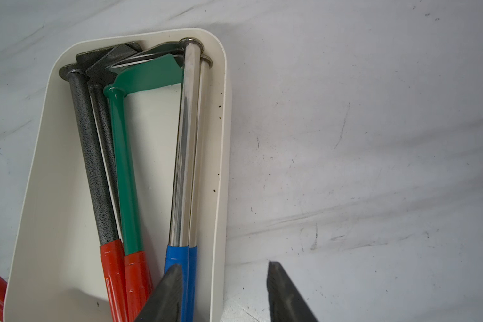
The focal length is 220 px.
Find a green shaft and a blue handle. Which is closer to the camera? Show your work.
Green shaft: pixel (128, 199), depth ≈ 28.4 cm
Blue handle: pixel (178, 253), depth ≈ 24.0 cm
Comparison: 24.0 < 28.4
Answer: blue handle
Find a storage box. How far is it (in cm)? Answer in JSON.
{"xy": [56, 307], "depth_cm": 29.5}
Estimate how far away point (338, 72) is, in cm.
30.3
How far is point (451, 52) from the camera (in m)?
0.282
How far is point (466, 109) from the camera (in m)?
0.266
